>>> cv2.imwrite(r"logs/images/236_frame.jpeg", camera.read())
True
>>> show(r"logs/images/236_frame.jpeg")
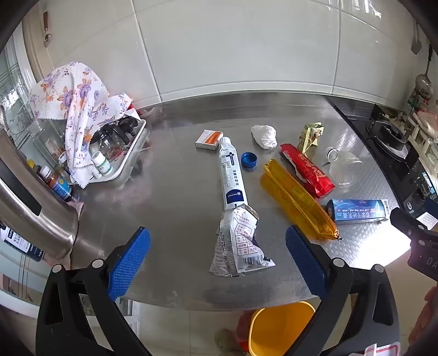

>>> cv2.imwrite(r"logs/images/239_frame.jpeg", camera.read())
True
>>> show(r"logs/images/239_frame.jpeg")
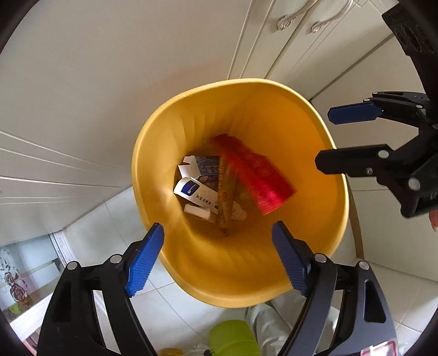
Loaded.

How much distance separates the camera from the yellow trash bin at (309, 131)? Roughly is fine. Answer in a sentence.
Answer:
Along the camera's viewing axis, the yellow trash bin at (309, 131) is 182 mm out.
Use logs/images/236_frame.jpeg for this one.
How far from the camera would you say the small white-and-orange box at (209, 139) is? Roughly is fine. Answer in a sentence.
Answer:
In camera coordinates, the small white-and-orange box at (209, 139) has a depth of 375 mm.
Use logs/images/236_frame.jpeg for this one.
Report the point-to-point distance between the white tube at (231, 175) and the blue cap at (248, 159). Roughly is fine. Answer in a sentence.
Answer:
From the white tube at (231, 175) to the blue cap at (248, 159) it is 59 mm.
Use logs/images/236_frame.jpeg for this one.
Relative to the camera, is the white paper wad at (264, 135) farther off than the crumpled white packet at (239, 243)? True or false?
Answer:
True.
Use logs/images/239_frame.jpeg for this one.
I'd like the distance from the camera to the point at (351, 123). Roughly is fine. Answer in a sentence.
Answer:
The estimated depth of the point at (351, 123) from the camera is 486 mm.
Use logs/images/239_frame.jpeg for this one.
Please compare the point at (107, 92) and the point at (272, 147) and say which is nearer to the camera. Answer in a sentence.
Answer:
In the depth comparison of the point at (107, 92) and the point at (272, 147), the closer one is the point at (107, 92).
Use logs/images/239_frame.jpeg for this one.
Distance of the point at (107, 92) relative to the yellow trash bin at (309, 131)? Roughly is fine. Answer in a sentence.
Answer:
The distance from the yellow trash bin at (309, 131) to the point at (107, 92) is 235 mm.
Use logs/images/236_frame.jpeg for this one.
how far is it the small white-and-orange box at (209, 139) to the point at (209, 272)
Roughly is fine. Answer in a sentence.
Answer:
A straight line from the small white-and-orange box at (209, 139) to the point at (209, 272) would be 275 mm long.
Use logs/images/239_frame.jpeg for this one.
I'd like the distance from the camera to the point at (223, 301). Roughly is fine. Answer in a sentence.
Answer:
In camera coordinates, the point at (223, 301) has a depth of 124 mm.
